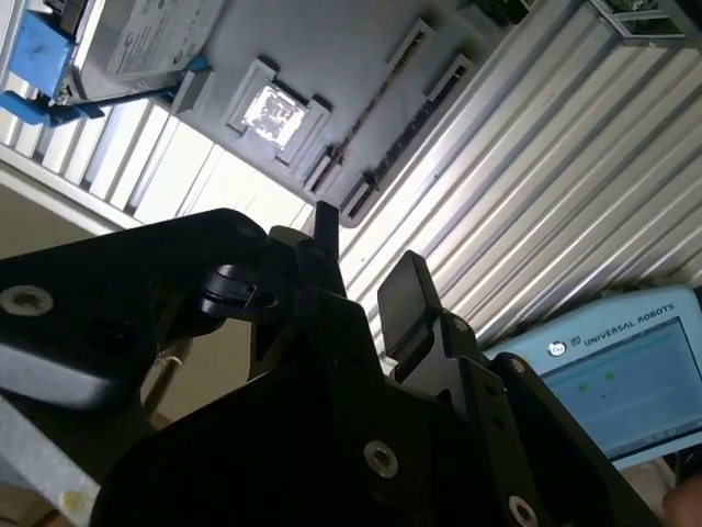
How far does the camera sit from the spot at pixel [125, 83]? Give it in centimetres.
approximately 23.0 cm
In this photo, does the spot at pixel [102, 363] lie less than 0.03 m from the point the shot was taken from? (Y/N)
N
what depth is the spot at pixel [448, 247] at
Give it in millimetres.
approximately 390 mm
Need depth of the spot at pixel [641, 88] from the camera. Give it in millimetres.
approximately 326 mm
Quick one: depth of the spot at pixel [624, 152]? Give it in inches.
approximately 13.7 in
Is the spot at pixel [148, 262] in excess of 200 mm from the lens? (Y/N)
N
